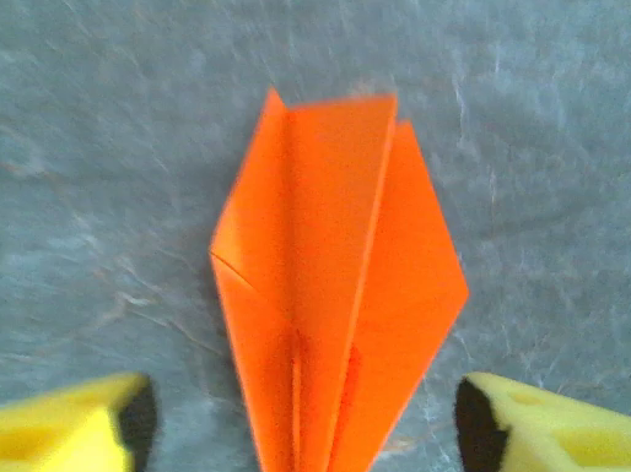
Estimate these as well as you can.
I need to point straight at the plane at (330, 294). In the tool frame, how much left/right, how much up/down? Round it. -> 1 cm right, 3 cm down
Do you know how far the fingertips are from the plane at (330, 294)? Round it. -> approx. 9 cm
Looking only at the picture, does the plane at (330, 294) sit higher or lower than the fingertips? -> higher
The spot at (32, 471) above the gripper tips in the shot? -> no
